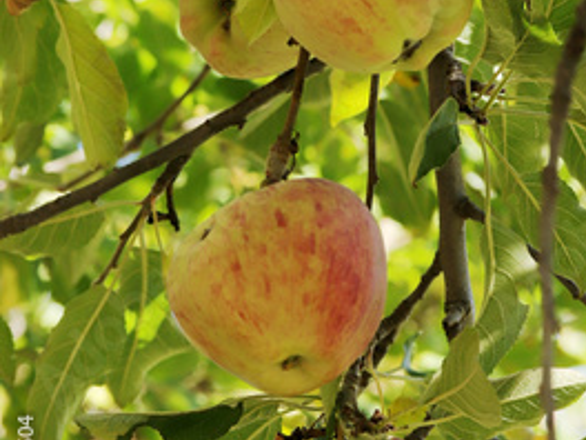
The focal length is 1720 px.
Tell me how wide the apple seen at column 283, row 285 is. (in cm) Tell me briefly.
Probably around 6.6 cm.
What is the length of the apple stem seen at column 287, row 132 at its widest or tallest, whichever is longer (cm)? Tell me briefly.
Somewhere around 4.5 cm.
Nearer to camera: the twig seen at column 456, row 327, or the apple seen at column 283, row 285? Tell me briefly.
the apple
